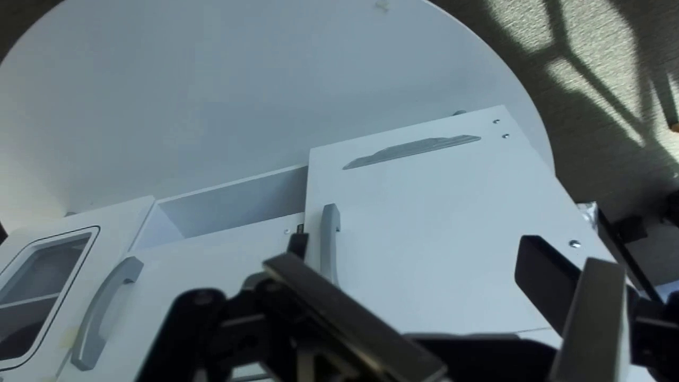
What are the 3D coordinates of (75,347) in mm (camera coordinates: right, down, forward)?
(-252, 146, 369)

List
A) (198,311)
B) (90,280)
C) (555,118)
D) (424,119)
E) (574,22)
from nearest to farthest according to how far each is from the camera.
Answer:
(198,311), (90,280), (424,119), (574,22), (555,118)

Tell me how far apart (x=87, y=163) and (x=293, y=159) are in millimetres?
320

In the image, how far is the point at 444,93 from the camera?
518 mm

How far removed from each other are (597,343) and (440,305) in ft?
0.724

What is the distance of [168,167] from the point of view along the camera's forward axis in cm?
60.3

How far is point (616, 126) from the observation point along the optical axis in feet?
5.180

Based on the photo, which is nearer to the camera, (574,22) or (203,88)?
(203,88)

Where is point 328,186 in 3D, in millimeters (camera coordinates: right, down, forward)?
(-13, -8, 435)

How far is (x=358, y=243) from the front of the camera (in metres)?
0.365

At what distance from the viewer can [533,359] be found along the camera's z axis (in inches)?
3.41

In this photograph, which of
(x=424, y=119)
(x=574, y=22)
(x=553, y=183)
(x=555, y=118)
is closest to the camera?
(x=553, y=183)

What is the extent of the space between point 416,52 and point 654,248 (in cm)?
228.3

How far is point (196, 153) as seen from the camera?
1.919 feet

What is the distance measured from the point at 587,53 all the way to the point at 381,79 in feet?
4.095

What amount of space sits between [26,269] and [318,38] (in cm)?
52.8

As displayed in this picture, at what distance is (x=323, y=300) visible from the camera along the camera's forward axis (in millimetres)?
97

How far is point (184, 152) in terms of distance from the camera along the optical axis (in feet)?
1.915

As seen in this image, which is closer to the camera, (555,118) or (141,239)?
(141,239)

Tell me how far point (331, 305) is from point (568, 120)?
1765 mm

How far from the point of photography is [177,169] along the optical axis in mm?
606

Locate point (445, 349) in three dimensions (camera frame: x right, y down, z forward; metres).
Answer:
(0.023, 0.034, 0.085)

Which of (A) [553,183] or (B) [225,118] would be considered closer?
(A) [553,183]
